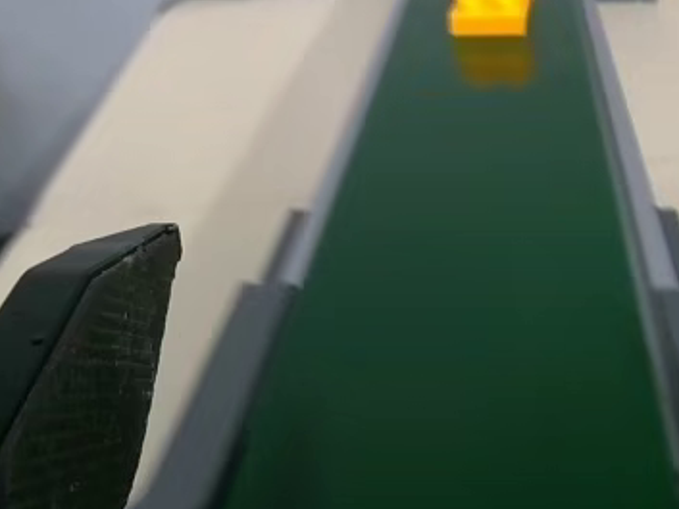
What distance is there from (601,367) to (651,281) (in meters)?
0.03

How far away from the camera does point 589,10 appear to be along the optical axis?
0.31m

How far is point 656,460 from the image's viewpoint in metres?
0.13

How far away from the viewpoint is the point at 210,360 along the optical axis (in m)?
0.15

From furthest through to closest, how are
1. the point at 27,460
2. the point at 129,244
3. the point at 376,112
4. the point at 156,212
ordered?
the point at 156,212 → the point at 376,112 → the point at 129,244 → the point at 27,460

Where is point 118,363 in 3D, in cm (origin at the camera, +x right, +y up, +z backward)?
(-2.4, -1.2, -8.3)

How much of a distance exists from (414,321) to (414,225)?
3.8 cm

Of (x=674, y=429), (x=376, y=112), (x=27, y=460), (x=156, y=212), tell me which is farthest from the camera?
(x=156, y=212)

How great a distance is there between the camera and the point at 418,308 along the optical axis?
0.552ft

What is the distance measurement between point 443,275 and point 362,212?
36mm

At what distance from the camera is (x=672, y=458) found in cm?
12.7

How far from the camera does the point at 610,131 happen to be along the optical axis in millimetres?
225

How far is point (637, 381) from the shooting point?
0.14 metres

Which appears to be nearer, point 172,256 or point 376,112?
point 172,256

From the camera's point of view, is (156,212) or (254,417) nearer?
(254,417)

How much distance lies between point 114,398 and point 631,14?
511 mm

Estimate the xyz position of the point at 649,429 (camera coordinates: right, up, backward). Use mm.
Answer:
(54, -30, -132)

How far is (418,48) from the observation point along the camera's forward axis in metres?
0.29

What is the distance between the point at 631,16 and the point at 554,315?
412mm

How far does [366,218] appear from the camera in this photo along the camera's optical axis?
0.660ft

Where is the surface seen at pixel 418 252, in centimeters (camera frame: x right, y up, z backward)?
(1.9, 0.1, -18.6)

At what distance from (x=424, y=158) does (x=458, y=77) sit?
0.06 metres

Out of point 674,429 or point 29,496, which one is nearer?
point 29,496
